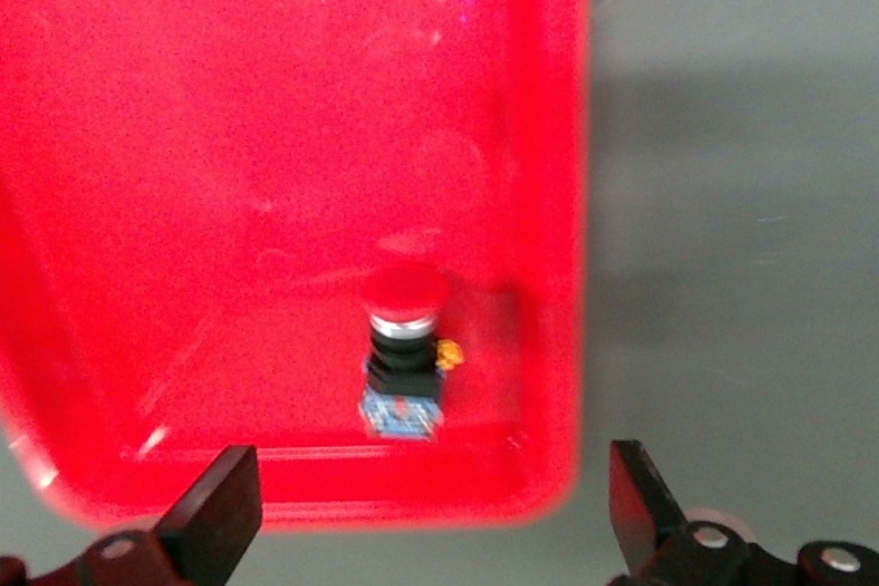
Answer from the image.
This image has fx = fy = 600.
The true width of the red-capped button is 0.025 meters.
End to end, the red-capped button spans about 0.037 meters.
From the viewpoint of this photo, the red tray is 0.232 meters away.
